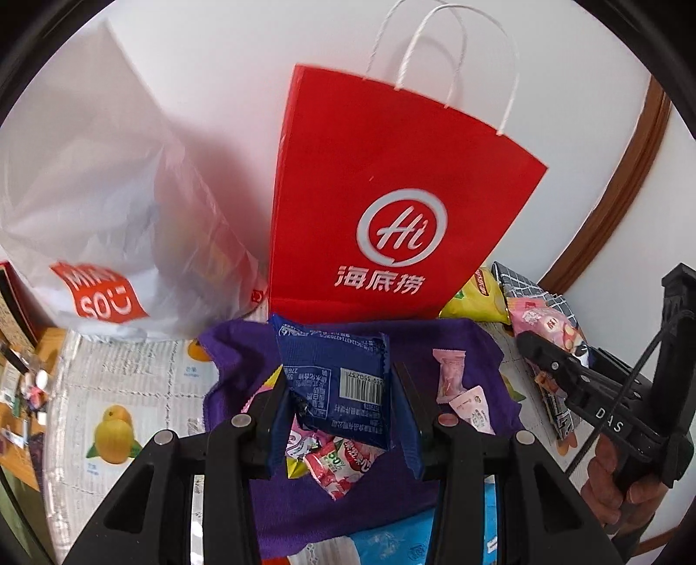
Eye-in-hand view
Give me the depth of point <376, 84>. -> 127 millimetres
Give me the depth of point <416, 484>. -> 221 millimetres
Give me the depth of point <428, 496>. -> 196 millimetres
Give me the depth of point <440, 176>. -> 188 millimetres
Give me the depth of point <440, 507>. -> 46 millimetres
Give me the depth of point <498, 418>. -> 276 millimetres
